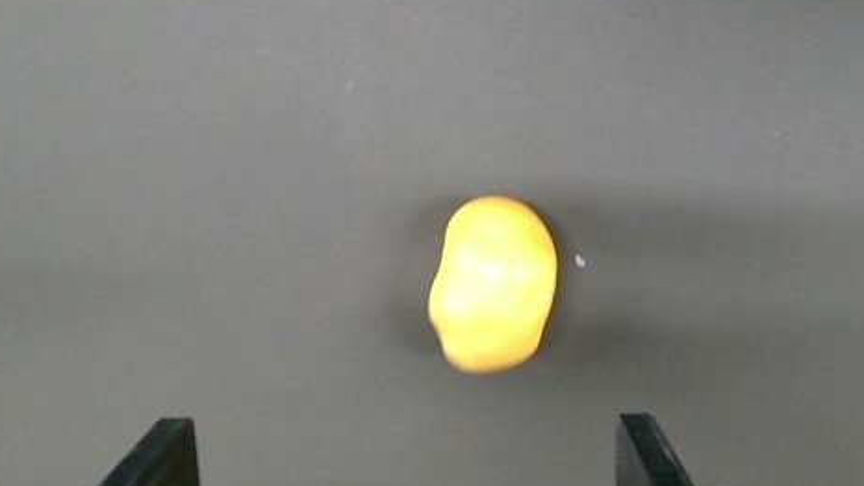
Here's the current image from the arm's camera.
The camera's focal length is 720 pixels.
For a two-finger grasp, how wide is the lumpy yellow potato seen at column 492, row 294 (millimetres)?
61 millimetres
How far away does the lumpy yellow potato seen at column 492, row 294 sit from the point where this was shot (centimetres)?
36.9 centimetres
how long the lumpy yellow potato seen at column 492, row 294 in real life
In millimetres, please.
95 millimetres
